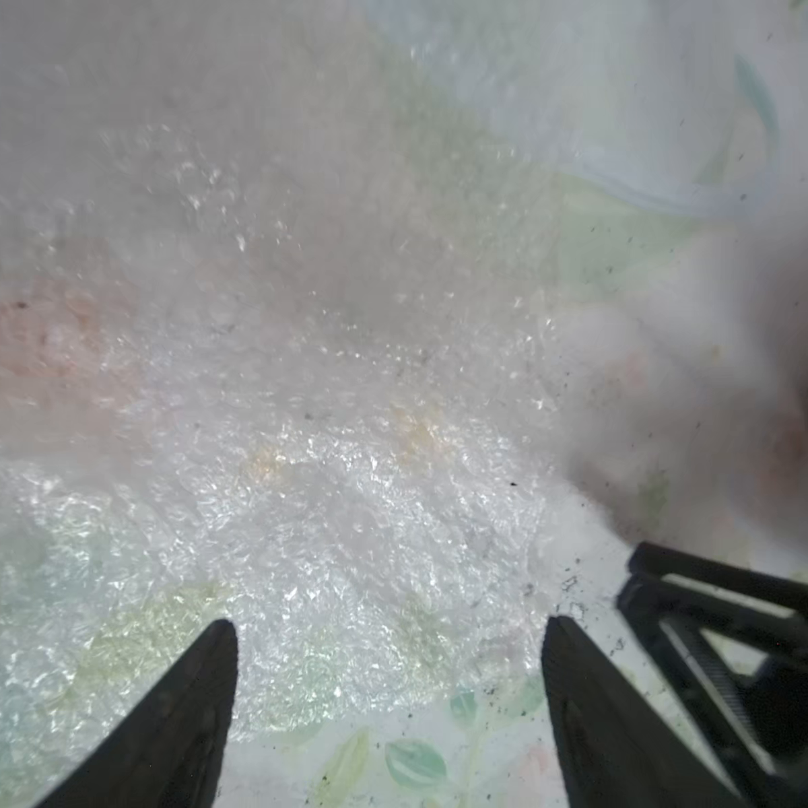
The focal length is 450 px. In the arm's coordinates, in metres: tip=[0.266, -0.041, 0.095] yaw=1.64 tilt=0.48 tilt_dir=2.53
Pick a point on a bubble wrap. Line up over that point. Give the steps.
Bubble wrap: at (324, 490)
Going straight down, the gripper lands at: (332, 511)
Error right in the image ≈ -0.003 m
Error up in the image ≈ 0.007 m
Image right, in the arm's axes = (cos(yaw), sin(yaw)) = (cos(1.64), sin(1.64)) = (-0.069, 0.998)
Image up, in the arm's axes = (-sin(yaw), cos(yaw)) = (-0.998, -0.069)
Move = error right × image right + error up × image up = -0.003 × (-0.069, 0.998) + 0.007 × (-0.998, -0.069) = (-0.007, -0.003) m
New position = tip + move = (0.266, -0.041) + (-0.007, -0.003) = (0.259, -0.044) m
Distance to move = √((-0.007)² + (-0.003)²) = 0.008 m
Already lined up (within 0.02 m)? 0.008 < 0.02, so yes
